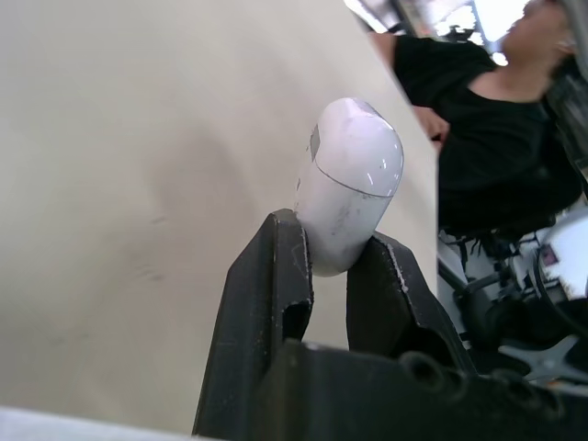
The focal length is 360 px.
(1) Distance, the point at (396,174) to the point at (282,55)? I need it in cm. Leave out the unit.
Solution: 20.8
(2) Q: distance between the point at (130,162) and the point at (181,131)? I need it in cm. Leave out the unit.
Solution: 3.0
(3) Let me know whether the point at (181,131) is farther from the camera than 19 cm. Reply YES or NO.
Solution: NO.
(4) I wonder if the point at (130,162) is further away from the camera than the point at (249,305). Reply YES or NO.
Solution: YES.
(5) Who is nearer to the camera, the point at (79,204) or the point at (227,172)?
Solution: point at (79,204)
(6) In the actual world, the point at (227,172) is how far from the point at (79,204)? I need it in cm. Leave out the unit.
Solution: 6.3
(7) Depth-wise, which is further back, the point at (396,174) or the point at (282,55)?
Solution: point at (282,55)
